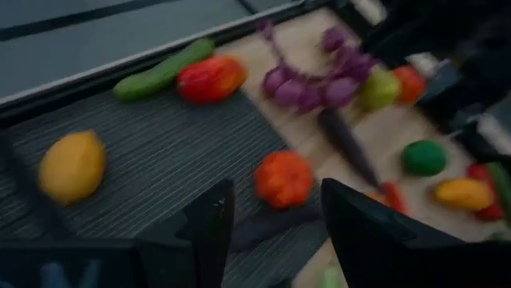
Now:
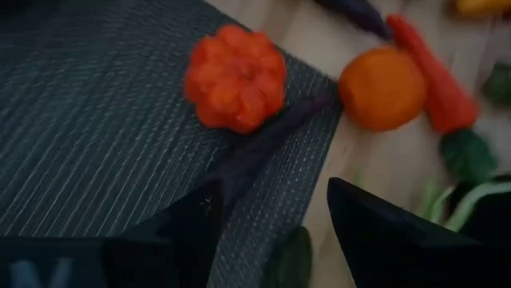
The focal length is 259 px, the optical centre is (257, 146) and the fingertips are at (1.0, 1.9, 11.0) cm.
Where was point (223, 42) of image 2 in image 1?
[285, 157]
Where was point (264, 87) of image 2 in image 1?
[297, 187]
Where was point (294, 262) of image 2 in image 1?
out of view
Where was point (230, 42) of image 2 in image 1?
[288, 158]
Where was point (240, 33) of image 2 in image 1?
[294, 156]
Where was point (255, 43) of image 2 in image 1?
[300, 164]
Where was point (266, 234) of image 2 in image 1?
[262, 280]
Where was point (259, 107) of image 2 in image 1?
[291, 195]
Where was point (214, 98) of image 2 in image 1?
[270, 180]
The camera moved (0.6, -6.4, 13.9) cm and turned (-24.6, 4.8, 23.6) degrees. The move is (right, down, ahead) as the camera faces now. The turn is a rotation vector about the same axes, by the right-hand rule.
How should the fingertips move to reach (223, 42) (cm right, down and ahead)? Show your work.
Same point in image 1: (285, 157)
Lens distortion: small
Corrected for the turn = (285, 157) rotated by (24.6, -4.8, -23.6) degrees = (243, 35)
Parallax in x = 243 - 223 = 20 px
Pixels from centre = 243 - 257 = -14 px
Depth = (focal length * move right - pixels from centre * move ahead) / parallax = (259 * 0.6 - (-14) * 13.9) / 20 = (155.4 - (-194.6)) / 20 = 350 / 20 = 17.5 cm
Right of the camera = (x - centre x) * depth / focal length = (223 - 257) * 17.5 / 259 = -2.3 cm
Down from the camera = (y - centre y) * depth / focal length = (42 - 146) * 17.5 / 259 = -7.0 cm
From the fingertips = (right, down, depth) - fingertips = (-2.3, -7.0, 17.5) - (1.0, 1.9, 11.0) = (-3.3, -8.9, 6.5) cm
Between the fingers? no
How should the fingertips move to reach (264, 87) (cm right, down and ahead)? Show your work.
Same point in image 1: (297, 187)
Lens distortion: small
Corrected for the turn = (297, 187) rotated by (24.6, -4.8, -23.6) degrees = (266, 61)
Parallax in y = 61 - 87 = -26 px
Pixels from centre = 61 - 146 = -85 px
Depth = (focal length * move down - pixels from centre * move ahead) / parallax = (259 * (-6.4) - (-85) * 13.9) / (-26) = (-1657.6 - (-1181.5)) / (-26) = -476.1 / (-26) = 18.3 cm
Right of the camera = (x - centre x) * depth / focal length = (264 - 257) * 18.3 / 259 = 0.5 cm
Down from the camera = (y - centre y) * depth / focal length = (87 - 146) * 18.3 / 259 = -4.2 cm
From the fingertips = (right, down, depth) - fingertips = (0.5, -4.2, 18.3) - (1.0, 1.9, 11.0) = (-0.5, -6.1, 7.3) cm
Between the fingers? no
